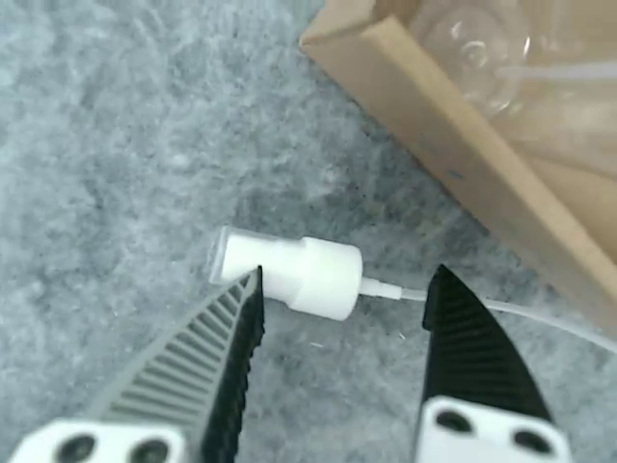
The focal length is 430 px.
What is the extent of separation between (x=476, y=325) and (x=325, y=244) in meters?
0.043

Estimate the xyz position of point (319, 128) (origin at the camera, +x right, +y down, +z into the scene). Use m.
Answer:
(0.004, -0.030, 0.122)

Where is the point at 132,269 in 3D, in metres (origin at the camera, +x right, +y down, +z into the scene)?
(-0.052, 0.010, 0.131)

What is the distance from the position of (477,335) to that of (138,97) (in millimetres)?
103

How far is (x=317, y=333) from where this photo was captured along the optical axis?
14.5 cm

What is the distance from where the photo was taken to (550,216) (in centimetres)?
8.6

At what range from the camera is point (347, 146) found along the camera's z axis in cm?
12.5

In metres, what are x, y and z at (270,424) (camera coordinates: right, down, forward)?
(-0.013, 0.068, 0.157)

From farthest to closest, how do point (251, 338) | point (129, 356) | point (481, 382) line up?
point (129, 356)
point (251, 338)
point (481, 382)

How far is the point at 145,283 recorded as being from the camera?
133mm

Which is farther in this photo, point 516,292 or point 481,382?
point 516,292

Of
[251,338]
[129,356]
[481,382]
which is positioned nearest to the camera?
[481,382]

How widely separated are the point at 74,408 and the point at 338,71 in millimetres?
136

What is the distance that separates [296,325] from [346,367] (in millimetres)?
25

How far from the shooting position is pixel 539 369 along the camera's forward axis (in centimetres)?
16.2

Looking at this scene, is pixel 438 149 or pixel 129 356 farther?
pixel 129 356

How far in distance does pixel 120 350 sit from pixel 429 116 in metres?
0.117

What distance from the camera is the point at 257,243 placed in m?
0.119

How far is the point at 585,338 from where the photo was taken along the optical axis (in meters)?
0.159

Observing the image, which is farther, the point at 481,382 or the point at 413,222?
the point at 413,222

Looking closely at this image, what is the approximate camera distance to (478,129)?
7.9cm

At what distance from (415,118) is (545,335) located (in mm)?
107

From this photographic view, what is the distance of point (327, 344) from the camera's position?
0.483 feet
